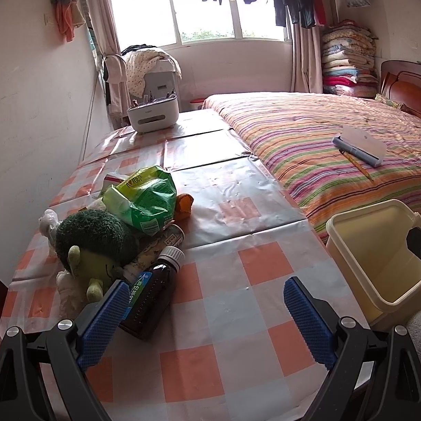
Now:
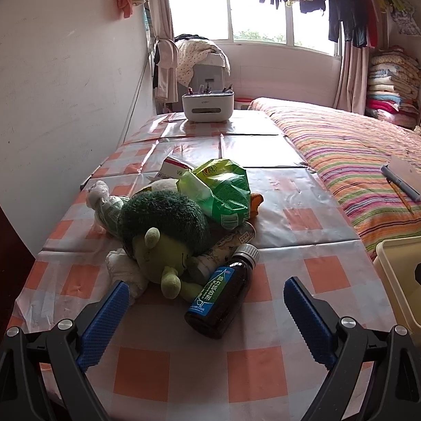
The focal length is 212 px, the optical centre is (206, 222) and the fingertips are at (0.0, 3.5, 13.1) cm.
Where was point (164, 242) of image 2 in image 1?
[86, 257]
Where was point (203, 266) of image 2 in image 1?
[129, 274]
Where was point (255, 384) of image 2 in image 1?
[188, 384]
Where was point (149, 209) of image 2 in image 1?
[72, 230]
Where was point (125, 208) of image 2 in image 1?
[57, 232]
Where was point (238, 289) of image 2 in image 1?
[156, 292]
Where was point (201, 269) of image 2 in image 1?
[127, 277]
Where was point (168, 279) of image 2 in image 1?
[89, 289]
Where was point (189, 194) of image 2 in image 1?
[111, 209]
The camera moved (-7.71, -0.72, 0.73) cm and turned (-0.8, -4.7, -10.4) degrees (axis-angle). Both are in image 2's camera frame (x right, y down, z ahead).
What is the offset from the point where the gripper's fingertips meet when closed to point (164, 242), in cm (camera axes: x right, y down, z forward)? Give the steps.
Same point in image 1: (86, 257)
Lens distortion: too large to triangulate
Estimated depth ≈ 20.6 cm
Right of the camera = (x - centre x) · depth / focal length = (164 - 206) · 20.6 / 212 = -4.1 cm
Down from the camera = (y - centre y) · depth / focal length = (242 - 222) · 20.6 / 212 = 1.9 cm
From the fingertips = (right, down, depth) - fingertips = (-4.1, 1.9, 20.6) - (0.0, 3.5, 13.1) = (-4.1, -1.6, 7.5) cm
Between the fingers? no
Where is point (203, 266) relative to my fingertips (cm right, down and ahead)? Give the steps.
Same point in image 1: (129, 274)
Lens distortion: too large to triangulate
Estimated depth ≈ 23.0 cm
Right of the camera = (x - centre x) · depth / focal length = (203 - 206) · 23.0 / 212 = -0.3 cm
Down from the camera = (y - centre y) · depth / focal length = (266 - 222) · 23.0 / 212 = 4.8 cm
From the fingertips = (right, down, depth) - fingertips = (-0.3, 4.8, 23.0) - (0.0, 3.5, 13.1) = (-0.3, 1.3, 9.9) cm
Between the fingers? no
